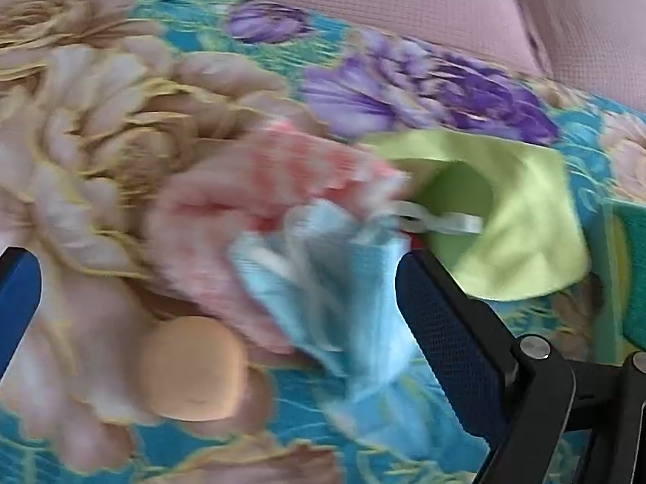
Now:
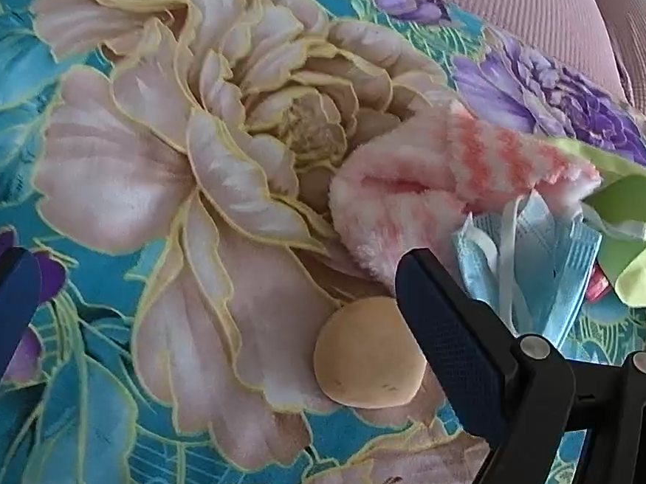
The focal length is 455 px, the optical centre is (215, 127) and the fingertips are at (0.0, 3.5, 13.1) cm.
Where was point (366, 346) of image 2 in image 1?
[168, 361]
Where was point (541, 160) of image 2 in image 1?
[326, 166]
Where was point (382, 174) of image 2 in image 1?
[191, 200]
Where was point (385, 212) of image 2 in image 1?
[180, 237]
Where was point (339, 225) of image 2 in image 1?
[151, 252]
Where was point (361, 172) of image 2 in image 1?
[173, 200]
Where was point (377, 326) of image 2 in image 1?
[179, 343]
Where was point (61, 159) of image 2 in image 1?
out of view
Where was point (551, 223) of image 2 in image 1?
[354, 229]
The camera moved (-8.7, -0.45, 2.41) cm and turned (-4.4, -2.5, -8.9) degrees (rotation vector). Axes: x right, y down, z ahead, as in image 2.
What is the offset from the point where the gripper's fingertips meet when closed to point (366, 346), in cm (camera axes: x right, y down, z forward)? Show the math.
Match in image 1: (168, 361)
Lens distortion: too large to triangulate
Depth ≈ 16.2 cm
Right of the camera ≈ 6.2 cm
Down from the camera ≈ 8.9 cm
From the fingertips = (right, down, depth) - fingertips = (6.2, 8.9, 16.2) - (0.0, 3.5, 13.1) = (6.2, 5.4, 3.1) cm
Is that point where the fingertips would close? no
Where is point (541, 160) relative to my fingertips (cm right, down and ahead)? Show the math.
Match in image 1: (326, 166)
Lens distortion: too large to triangulate
Depth ≈ 15.4 cm
Right of the camera ≈ 13.7 cm
Down from the camera ≈ 1.4 cm
From the fingertips = (right, down, depth) - fingertips = (13.7, 1.4, 15.4) - (0.0, 3.5, 13.1) = (13.7, -2.1, 2.3) cm
Is that point where the fingertips would close? no
